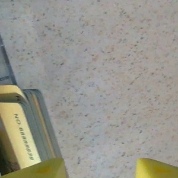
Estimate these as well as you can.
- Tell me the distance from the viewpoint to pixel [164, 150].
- Around 12.3 in
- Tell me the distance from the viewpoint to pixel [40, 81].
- Around 8.9 in
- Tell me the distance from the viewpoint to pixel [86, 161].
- Around 10.2 in
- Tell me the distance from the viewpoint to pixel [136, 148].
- Around 11.4 in
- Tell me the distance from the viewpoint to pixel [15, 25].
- Around 8.2 in
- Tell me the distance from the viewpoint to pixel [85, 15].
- Around 9.4 in
